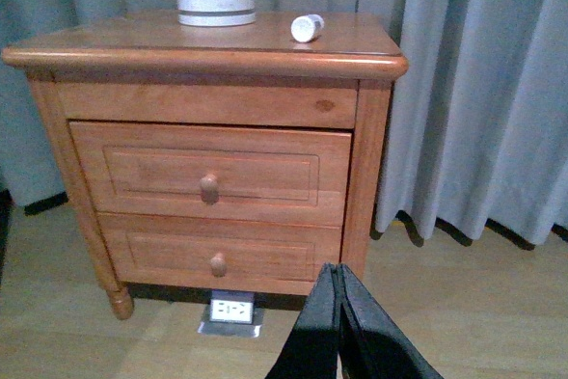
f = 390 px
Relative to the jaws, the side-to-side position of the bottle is 2mm left.
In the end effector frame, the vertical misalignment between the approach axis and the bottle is 9mm up.
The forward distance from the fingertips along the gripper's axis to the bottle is 427mm.
